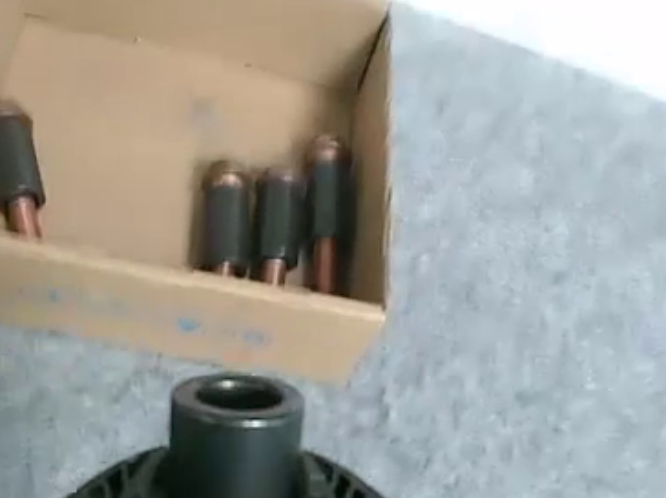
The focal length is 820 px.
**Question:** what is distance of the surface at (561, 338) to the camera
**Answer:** 346 millimeters

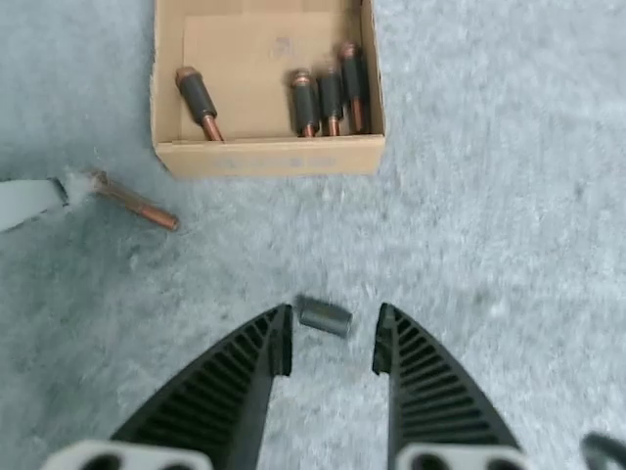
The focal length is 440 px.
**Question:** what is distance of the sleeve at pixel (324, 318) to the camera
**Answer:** 297 millimeters

